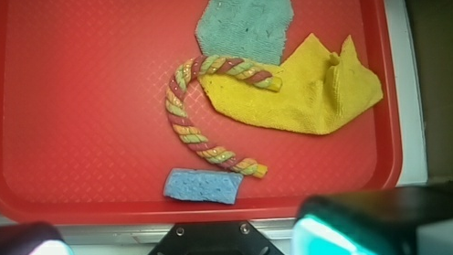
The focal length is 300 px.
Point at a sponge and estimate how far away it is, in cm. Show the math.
Location: (202, 185)
Edges: (165, 183), (238, 189)
Span in the image = sqrt((238 - 165)^2 + (189 - 183)^2) = 73 px
Real span ≈ 6.4 cm
Distance from the camera = focal length * real span / span in the image = 300 * 6.4 / 73 = 26.3 cm
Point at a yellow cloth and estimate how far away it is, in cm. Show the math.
Location: (310, 93)
Edges: (231, 118), (364, 66)
Span in the image = sqrt((364 - 231)^2 + (118 - 66)^2) = 143 px
Real span ≈ 13.8 cm
Distance from the camera = focal length * real span / span in the image = 300 * 13.8 / 143 = 29.0 cm
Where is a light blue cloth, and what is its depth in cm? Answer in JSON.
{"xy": [247, 2], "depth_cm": 29.5}
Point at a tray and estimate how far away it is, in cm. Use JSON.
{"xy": [73, 93], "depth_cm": 28.9}
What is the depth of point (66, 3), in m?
0.298
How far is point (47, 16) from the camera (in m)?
0.296
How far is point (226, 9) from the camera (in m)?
0.294
